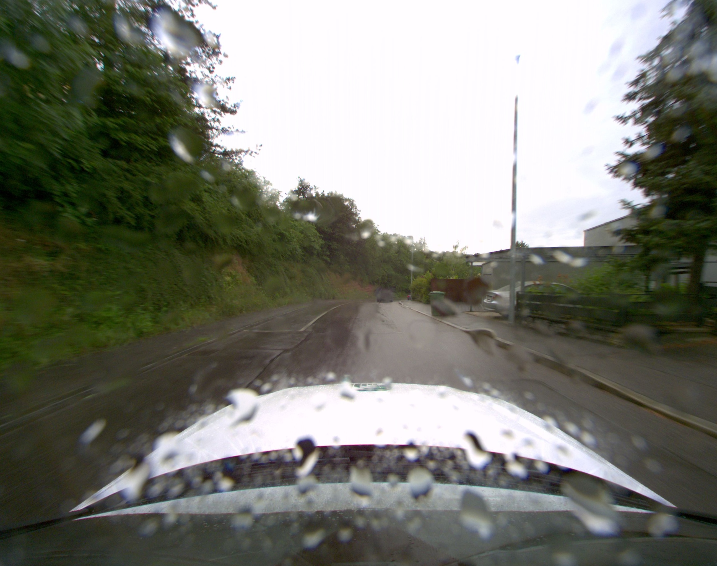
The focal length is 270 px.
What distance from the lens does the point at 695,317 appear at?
580 cm

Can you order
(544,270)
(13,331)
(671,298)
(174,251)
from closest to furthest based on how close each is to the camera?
(13,331)
(671,298)
(174,251)
(544,270)

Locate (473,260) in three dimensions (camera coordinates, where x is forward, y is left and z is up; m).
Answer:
(12.90, -5.31, 0.99)

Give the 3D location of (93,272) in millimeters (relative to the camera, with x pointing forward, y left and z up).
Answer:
(6274, 6323, 196)

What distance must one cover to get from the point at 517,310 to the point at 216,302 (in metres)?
10.6

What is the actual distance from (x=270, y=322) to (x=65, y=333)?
562 centimetres

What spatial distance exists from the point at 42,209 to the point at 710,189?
43.4 feet

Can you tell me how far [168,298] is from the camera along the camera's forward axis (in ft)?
25.7

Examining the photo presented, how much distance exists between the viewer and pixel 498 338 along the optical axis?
6332 mm

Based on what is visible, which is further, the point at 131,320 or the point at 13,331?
the point at 131,320

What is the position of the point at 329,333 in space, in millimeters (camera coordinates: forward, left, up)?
(8060, 1017, -1531)

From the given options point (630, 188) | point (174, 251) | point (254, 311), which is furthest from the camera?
point (254, 311)

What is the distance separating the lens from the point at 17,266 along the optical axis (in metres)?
4.99

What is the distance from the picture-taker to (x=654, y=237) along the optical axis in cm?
550

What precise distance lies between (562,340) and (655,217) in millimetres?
3011

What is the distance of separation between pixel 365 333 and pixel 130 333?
5752 mm

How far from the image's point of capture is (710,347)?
14.7 ft

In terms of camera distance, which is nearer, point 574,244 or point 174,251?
point 574,244

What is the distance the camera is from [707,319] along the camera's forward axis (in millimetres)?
5279

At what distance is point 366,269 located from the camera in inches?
2363

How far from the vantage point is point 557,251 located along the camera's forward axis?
8223 millimetres

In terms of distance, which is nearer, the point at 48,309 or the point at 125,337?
the point at 48,309

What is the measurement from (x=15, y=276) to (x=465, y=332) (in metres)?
9.96
